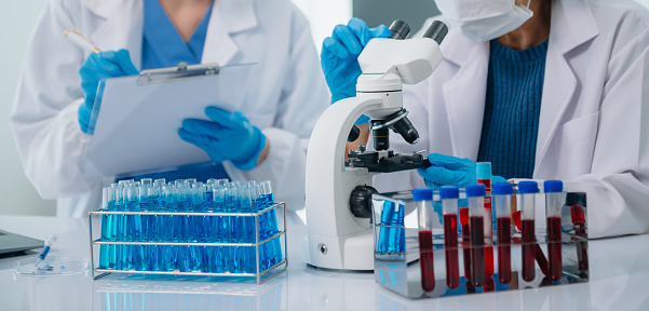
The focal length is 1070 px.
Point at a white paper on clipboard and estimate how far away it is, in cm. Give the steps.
Position in the image: (158, 116)
Opposite edges: (84, 165), (253, 64)
Apparent size = √((253 - 84)² + (165 - 64)²) = 197 px
Physical size ≈ 30.6 cm
Depth = focal length · physical size / apparent size = 1070 · 30.6 / 197 = 166.2 cm
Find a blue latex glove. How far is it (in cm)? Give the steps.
Position in the image: (347, 56)
Opposite edges: (332, 103), (359, 18)
Apparent size = √((359 - 332)² + (103 - 18)²) = 89 px
Physical size ≈ 13.6 cm
Depth = focal length · physical size / apparent size = 1070 · 13.6 / 89 = 163.5 cm
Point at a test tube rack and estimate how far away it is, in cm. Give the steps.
Position in the image: (409, 260)
Opposite edges: (375, 245), (586, 260)
Apparent size = √((586 - 375)² + (260 - 245)²) = 212 px
Physical size ≈ 24.4 cm
Depth = focal length · physical size / apparent size = 1070 · 24.4 / 212 = 123.2 cm
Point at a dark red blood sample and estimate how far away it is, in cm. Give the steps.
Position in the image: (451, 251)
Opposite edges: (449, 214), (453, 288)
Apparent size = √((453 - 449)² + (288 - 214)²) = 74 px
Physical size ≈ 8.4 cm
Depth = focal length · physical size / apparent size = 1070 · 8.4 / 74 = 121.5 cm
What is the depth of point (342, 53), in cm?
163.4
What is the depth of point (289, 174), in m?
2.03
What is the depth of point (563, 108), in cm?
172.7
